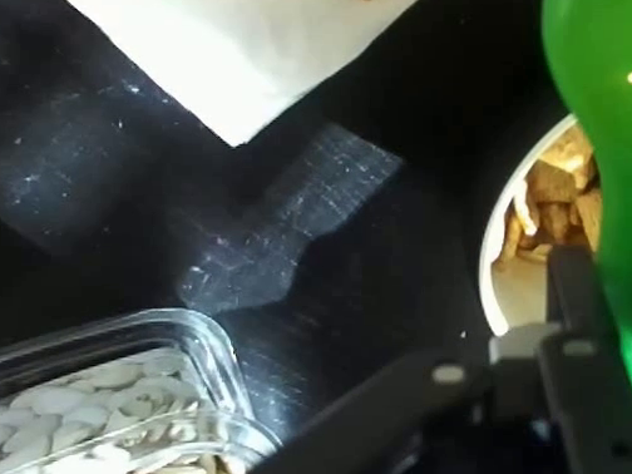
From the viewpoint of this photo, the surface at (245,252) is 32.9 centimetres away.
From where the picture was taken, the surface at (551,265) is about 16.2 centimetres away.
When the surface at (579,251) and the surface at (531,68) are compared by distance to the camera, the closer is the surface at (579,251).
From the camera's viewpoint, the farther of the surface at (8,129) and the surface at (475,459) is the surface at (8,129).
distance from the surface at (245,252) to the surface at (579,251) is roughly 18.6 centimetres
